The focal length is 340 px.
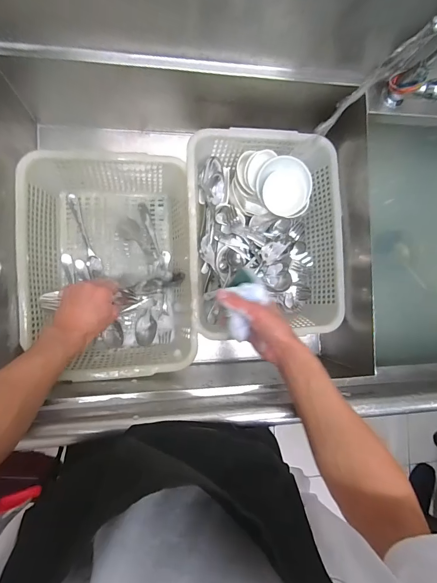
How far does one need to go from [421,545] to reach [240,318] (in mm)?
311

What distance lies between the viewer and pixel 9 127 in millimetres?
562

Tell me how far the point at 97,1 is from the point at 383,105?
2.231 ft

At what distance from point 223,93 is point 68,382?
67.9cm

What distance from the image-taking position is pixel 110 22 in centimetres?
81.0

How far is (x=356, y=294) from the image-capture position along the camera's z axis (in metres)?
0.67

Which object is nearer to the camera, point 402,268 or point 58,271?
point 58,271

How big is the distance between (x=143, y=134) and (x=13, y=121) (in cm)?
24.7

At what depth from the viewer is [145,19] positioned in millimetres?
824

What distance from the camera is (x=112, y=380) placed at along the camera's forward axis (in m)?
0.60

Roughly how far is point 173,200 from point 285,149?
0.832ft

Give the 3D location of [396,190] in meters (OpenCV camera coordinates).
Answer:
(0.491, -0.280, 0.940)

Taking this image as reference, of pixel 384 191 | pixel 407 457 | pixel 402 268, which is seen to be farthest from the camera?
pixel 407 457

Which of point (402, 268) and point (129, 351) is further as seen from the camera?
point (402, 268)

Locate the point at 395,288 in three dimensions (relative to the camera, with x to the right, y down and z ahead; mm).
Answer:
(440, -8, 844)

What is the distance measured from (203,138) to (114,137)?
0.715 feet

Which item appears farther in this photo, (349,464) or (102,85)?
(102,85)

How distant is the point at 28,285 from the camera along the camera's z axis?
1.919 feet

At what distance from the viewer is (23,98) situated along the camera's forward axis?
65.5 centimetres

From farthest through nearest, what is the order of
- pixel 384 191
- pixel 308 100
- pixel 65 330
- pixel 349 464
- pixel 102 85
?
1. pixel 384 191
2. pixel 308 100
3. pixel 102 85
4. pixel 65 330
5. pixel 349 464

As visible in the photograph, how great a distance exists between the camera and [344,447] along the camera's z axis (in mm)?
397

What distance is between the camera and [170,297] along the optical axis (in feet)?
2.36

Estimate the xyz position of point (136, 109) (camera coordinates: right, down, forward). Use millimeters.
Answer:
(-171, -381, 711)
